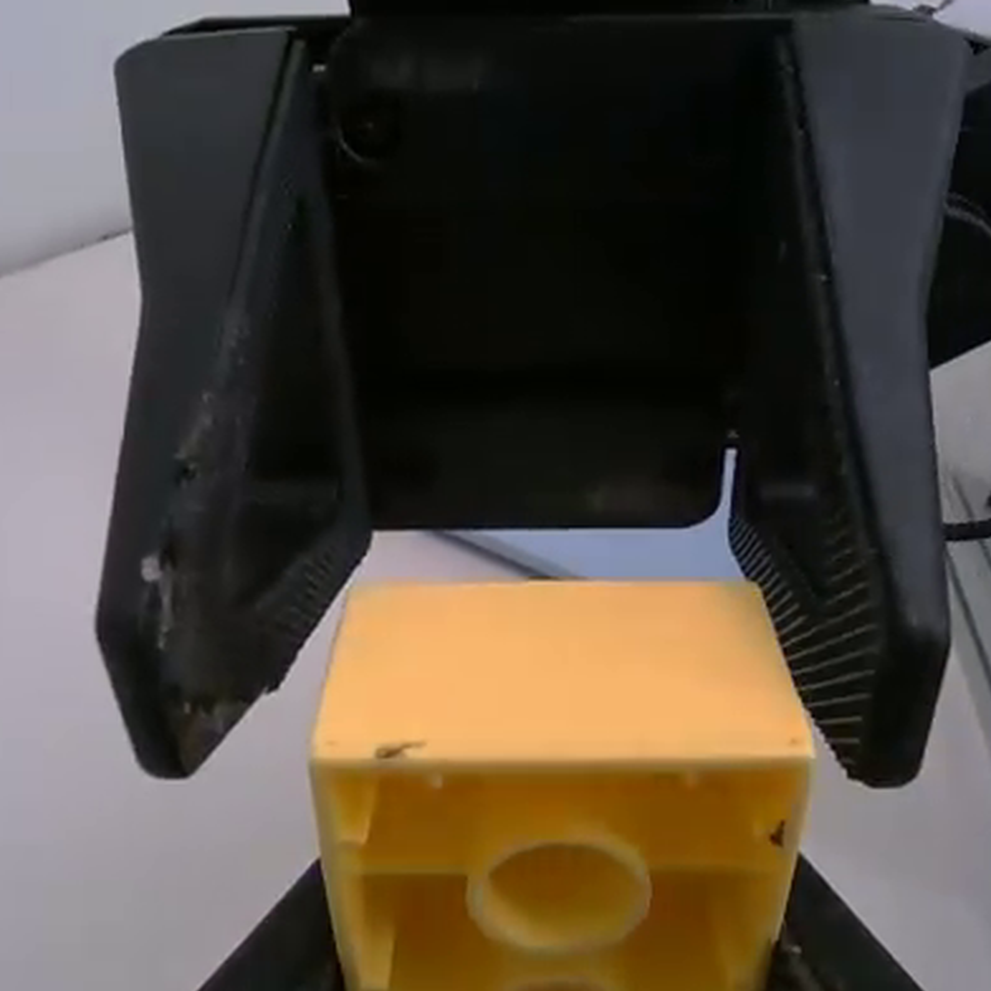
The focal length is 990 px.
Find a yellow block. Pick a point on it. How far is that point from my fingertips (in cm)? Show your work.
Where the fingertips would meet: at (555, 883), depth ≈ 9.5 cm
Yellow block: at (567, 671), depth ≈ 7.2 cm
Ahead = object depth - fingertip depth = 7.2 - 9.5 = -2.3 cm
Right of the fingertips ≈ 0.1 cm
Down from the fingertips ≈ -2.4 cm
Total distance = √(ahead² + right² + down²) = √((-2.3)² + 0.1² + (-2.4)²) = 3.3 cm
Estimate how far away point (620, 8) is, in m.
0.129
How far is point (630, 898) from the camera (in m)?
0.071
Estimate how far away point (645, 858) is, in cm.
6.9
